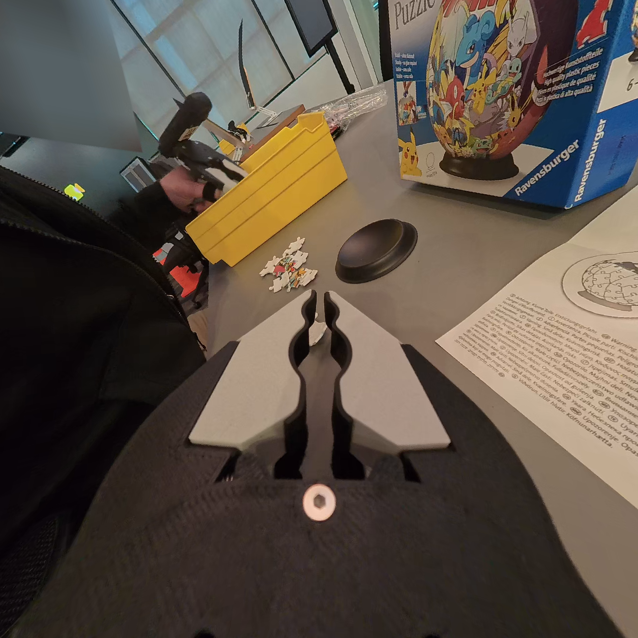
Is it the case that the printed instruction sheet near (x=552, y=345) is closer to the camera than the blue puzzle box near (x=517, y=103)? Yes or no? Answer: yes
camera distance: the grey table near (x=449, y=311) less than the black round stand near (x=376, y=252)? Yes or no? Answer: yes
how far away is the spot at (x=108, y=283) from the camera in this shot
Report lengths in inches. Answer: Approximately 9.9 inches.
I want to know how far the spot at (x=637, y=156) is from the camera. Report lengths in inches. Answer: Roughly 6.4 inches from the viewpoint.
